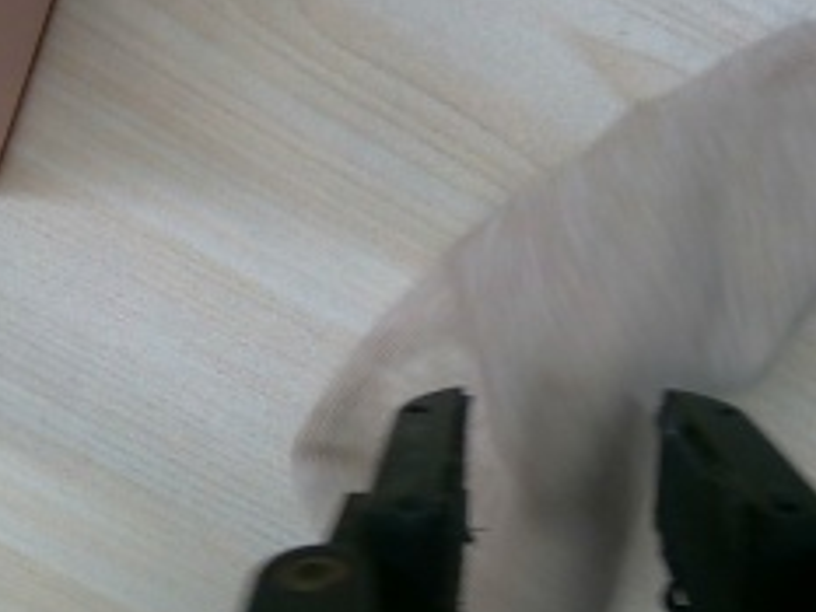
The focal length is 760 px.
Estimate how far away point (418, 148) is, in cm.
14.6
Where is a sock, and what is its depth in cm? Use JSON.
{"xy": [702, 232], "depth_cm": 12.3}
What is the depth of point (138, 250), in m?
0.15
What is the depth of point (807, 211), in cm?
12.1
